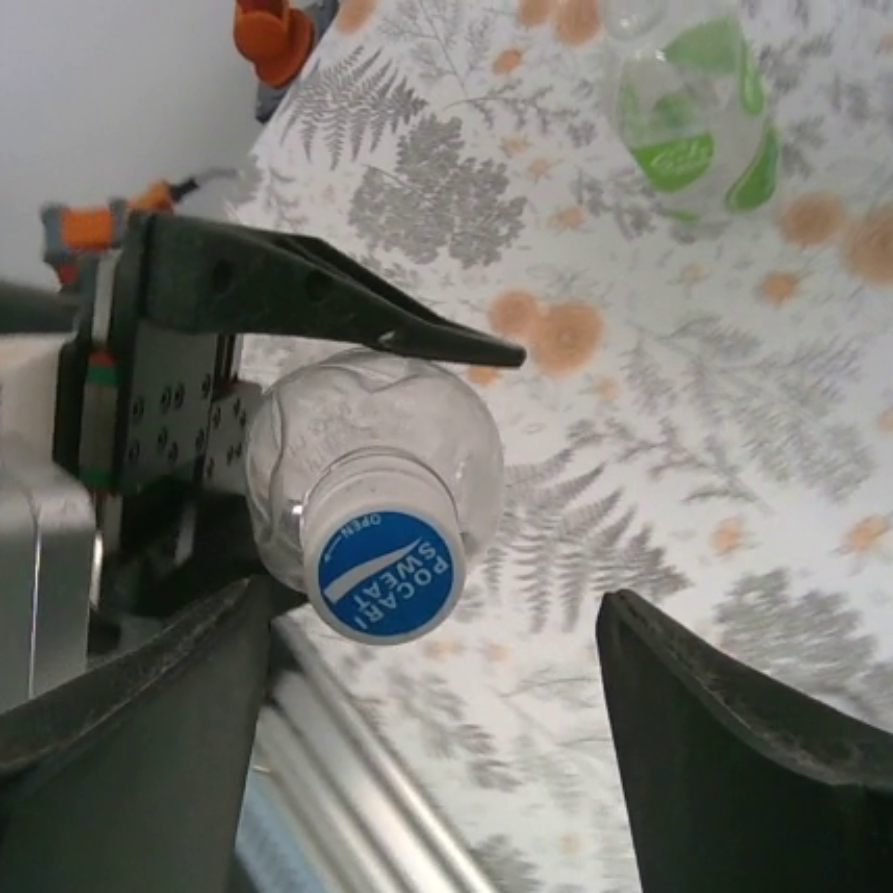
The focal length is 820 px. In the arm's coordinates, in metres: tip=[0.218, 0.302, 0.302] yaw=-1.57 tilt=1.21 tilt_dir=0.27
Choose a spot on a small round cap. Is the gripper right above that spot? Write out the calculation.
Small round cap: pixel (384, 571)
Where the gripper would land: (431, 601)
Error right in the picture ≈ -0.003 m
Error up in the picture ≈ 0.004 m
Picture right, in the arm's axes = (cos(yaw), sin(yaw)) = (cos(-1.57), sin(-1.57)) = (0.001, -1.000)
Picture up, in the arm's axes = (-sin(yaw), cos(yaw)) = (1.000, 0.001)
Move = error right × picture right + error up × picture up = -0.003 × (0.001, -1.000) + 0.004 × (1.000, 0.001) = (0.004, 0.003) m
New position = tip + move = (0.218, 0.302) + (0.004, 0.003) = (0.222, 0.305) m
Length of the move = √(0.004² + 0.003²) = 0.005 m
Lined up (within 0.02 m)? 0.005 < 0.02, so yes
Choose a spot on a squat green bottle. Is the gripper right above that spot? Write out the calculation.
Squat green bottle: pixel (694, 117)
Where the gripper would land: (431, 601)
Error right in the picture ≈ 0.003 m
Error up in the picture ≈ 0.230 m
Picture right, in the arm's axes = (cos(yaw), sin(yaw)) = (cos(-1.57), sin(-1.57)) = (0.001, -1.000)
Picture up, in the arm's axes = (-sin(yaw), cos(yaw)) = (1.000, 0.001)
Move = error right × picture right + error up × picture up = 0.003 × (0.001, -1.000) + 0.230 × (1.000, 0.001) = (0.230, -0.003) m
New position = tip + move = (0.218, 0.302) + (0.230, -0.003) = (0.448, 0.299) m
Length of the move = √(0.230² + (-0.003)²) = 0.230 m
Lined up (within 0.02 m)? 0.230 ≥ 0.02, so no
